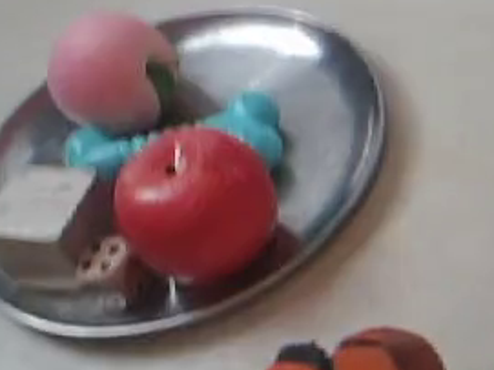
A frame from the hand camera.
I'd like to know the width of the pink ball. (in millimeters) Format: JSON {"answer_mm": 60}
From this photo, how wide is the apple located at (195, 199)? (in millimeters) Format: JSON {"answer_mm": 76}
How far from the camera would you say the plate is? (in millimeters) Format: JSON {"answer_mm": 590}
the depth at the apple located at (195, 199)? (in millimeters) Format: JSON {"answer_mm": 425}
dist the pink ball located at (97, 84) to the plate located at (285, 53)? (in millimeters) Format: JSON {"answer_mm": 125}
